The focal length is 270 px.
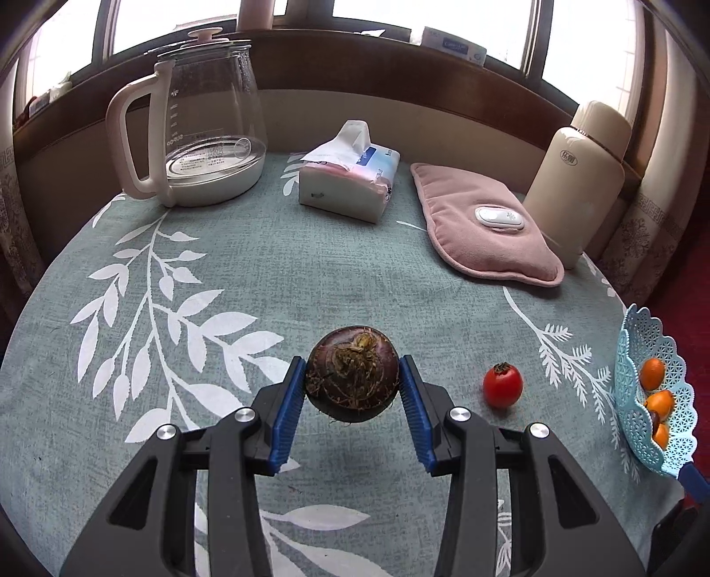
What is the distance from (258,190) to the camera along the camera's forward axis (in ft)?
0.998

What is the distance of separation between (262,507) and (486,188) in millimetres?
379

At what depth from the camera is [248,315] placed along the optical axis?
17.7 centimetres

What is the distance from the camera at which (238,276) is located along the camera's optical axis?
19.7 centimetres

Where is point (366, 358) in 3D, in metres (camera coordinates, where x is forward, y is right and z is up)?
(0.108, 0.006, -0.026)

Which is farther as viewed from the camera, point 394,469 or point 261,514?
point 394,469

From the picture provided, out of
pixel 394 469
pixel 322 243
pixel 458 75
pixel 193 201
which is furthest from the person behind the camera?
pixel 458 75

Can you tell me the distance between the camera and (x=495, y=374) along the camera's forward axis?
154 millimetres

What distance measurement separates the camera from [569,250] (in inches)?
11.36

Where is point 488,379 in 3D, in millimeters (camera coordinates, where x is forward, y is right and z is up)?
(157, 89, -56)

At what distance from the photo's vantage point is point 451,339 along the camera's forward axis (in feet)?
0.627

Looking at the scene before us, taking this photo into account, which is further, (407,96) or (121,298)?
(407,96)

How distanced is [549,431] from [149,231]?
0.328m

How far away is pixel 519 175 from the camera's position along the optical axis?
1.591 ft

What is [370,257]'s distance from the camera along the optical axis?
0.761 ft

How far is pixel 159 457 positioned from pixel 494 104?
2.011 ft

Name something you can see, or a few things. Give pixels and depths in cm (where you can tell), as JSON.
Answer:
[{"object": "grey-green leaf-print tablecloth", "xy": [266, 275], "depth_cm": 20.1}, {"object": "pale blue lattice basket", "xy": [639, 329]}]

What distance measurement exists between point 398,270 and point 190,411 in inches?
7.33
